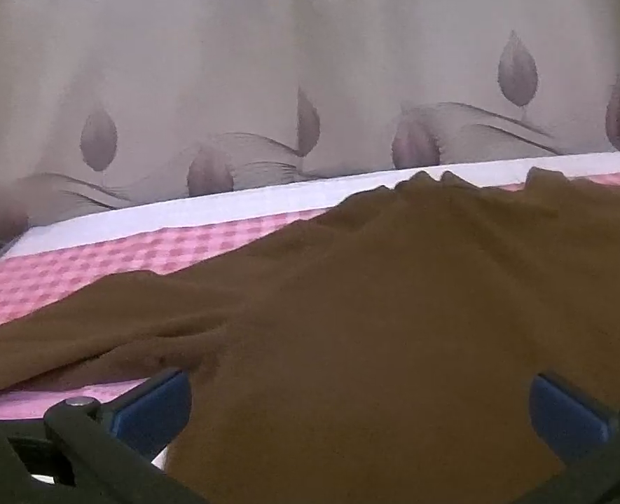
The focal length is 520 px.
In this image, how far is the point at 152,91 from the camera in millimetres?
571

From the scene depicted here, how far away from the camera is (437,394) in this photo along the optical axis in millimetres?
274

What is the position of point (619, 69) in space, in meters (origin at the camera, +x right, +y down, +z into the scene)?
(0.388, -0.235, 0.546)

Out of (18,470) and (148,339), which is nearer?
(18,470)

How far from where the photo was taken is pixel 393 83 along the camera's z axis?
0.567 metres

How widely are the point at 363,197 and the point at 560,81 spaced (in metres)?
0.326

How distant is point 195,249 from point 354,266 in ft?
0.581

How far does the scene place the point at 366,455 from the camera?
242 millimetres

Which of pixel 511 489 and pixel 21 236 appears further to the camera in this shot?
pixel 21 236

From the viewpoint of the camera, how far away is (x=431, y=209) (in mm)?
411

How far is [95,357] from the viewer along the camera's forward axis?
0.323 metres

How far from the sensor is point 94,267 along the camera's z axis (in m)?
0.494

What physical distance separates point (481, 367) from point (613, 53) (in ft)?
1.612

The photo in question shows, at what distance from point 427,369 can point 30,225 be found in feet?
1.843

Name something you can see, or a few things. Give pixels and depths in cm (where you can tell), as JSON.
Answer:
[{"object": "brown shirt", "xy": [438, 315], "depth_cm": 33.2}, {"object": "pink checked cloth", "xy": [102, 266]}]

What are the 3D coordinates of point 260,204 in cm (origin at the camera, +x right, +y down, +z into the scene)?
(-5.4, -5.2, 56.8)

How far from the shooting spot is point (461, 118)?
586 millimetres

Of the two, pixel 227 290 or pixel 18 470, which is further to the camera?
pixel 227 290
